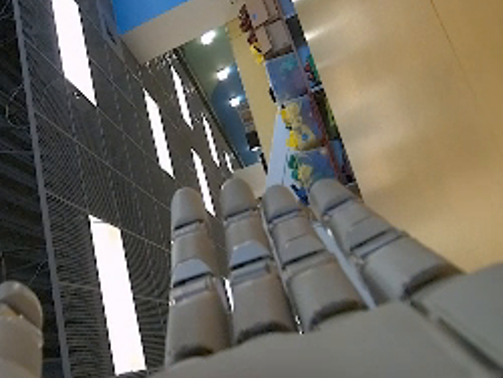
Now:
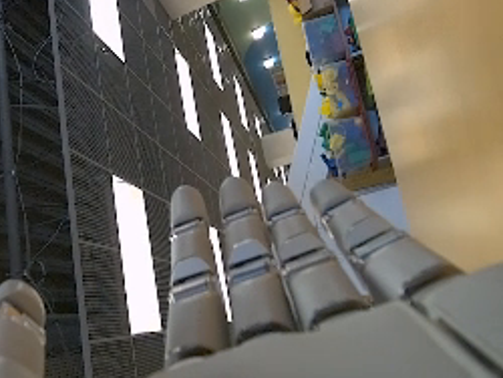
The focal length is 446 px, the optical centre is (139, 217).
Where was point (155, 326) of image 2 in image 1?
[140, 365]
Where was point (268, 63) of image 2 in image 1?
[234, 101]
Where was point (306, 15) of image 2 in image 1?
[267, 55]
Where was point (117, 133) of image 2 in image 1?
[93, 174]
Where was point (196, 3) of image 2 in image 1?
[162, 47]
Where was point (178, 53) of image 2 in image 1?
[147, 95]
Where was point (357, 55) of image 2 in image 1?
[318, 89]
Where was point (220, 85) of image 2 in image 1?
[189, 124]
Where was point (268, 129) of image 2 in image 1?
[238, 164]
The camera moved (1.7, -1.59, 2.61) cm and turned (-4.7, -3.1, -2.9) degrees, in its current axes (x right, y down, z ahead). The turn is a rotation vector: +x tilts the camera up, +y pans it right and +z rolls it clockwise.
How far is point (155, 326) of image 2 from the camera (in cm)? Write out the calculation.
In image 1: (140, 365)
Lens distortion: small, but non-square pixels can throw off triangulation
Depth by eye ≈ 401.4 cm
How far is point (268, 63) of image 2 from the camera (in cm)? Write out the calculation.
In image 1: (234, 101)
Lens distortion: small, but non-square pixels can throw off triangulation
Depth by eye ≈ 636.9 cm
